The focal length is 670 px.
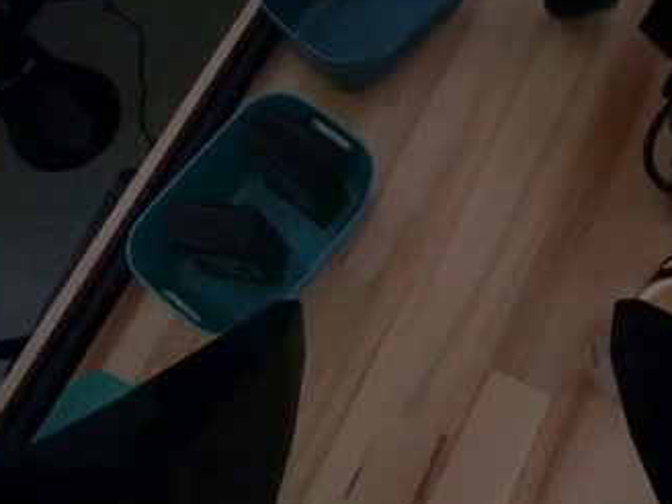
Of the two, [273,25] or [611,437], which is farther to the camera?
[273,25]

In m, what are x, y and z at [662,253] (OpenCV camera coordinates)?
(0.223, 0.001, 0.432)

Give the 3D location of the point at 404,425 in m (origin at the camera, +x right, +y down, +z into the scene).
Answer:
(0.045, 0.111, 0.430)

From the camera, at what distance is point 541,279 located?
0.440m

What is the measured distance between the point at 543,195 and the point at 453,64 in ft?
0.409

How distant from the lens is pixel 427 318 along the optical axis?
1.462 ft

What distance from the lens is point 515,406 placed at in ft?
1.383

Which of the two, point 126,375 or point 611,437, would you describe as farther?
point 126,375

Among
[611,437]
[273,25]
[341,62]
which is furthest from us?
[273,25]

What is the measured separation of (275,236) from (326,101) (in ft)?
0.438

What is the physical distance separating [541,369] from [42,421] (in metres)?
0.330

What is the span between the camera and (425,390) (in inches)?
17.06

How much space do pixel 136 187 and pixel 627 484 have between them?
38.5 centimetres

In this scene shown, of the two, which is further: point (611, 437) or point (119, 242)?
point (119, 242)

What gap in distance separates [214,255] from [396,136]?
168 millimetres

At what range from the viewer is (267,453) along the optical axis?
0.289 ft

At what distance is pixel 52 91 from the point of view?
140.0 centimetres

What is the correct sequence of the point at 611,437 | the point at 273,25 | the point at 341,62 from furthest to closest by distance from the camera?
1. the point at 273,25
2. the point at 341,62
3. the point at 611,437

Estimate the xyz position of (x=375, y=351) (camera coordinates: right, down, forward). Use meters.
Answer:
(0.027, 0.066, 0.445)

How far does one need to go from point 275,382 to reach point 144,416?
0.023 m

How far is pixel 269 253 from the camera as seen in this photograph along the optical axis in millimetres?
425

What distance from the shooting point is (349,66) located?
45.9cm

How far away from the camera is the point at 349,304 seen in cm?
45.7
